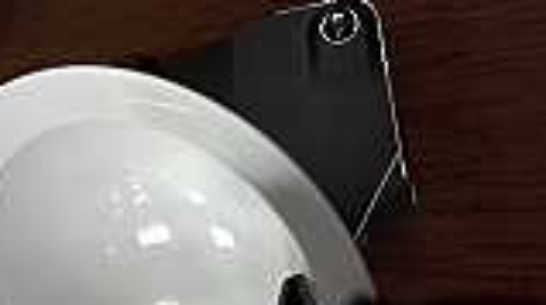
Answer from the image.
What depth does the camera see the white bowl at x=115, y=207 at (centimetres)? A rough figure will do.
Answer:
Around 15 centimetres
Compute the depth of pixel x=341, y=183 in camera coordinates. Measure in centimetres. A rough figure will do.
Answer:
Around 39 centimetres
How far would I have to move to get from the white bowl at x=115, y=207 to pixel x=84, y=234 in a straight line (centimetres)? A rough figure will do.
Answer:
Around 2 centimetres
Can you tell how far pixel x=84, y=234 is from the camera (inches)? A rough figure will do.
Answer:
Around 6 inches
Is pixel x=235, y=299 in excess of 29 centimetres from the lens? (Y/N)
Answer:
N
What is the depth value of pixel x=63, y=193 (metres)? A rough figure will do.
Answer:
Around 0.14 metres
